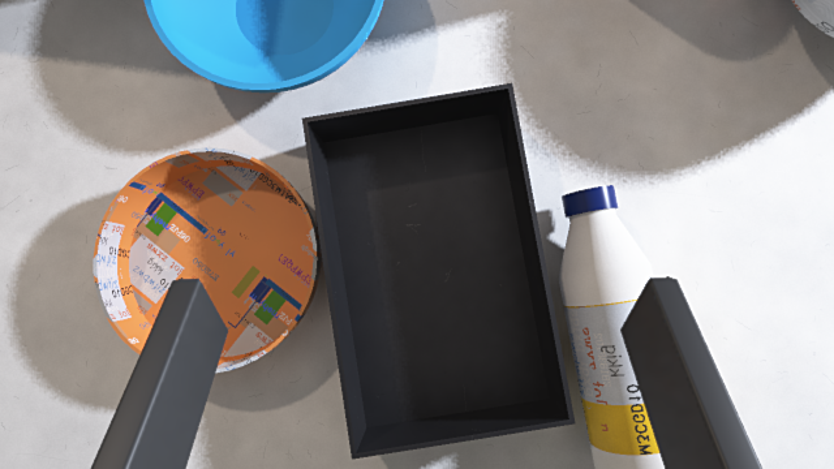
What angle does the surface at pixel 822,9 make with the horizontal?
71 deg
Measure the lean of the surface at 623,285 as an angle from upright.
89 deg
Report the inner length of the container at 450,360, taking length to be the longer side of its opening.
18 centimetres
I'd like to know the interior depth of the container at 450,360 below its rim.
4 centimetres
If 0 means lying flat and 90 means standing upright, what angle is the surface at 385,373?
0 deg
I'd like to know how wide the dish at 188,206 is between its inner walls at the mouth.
13 centimetres
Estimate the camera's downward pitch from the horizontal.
85 deg
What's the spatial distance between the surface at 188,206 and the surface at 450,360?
19 centimetres
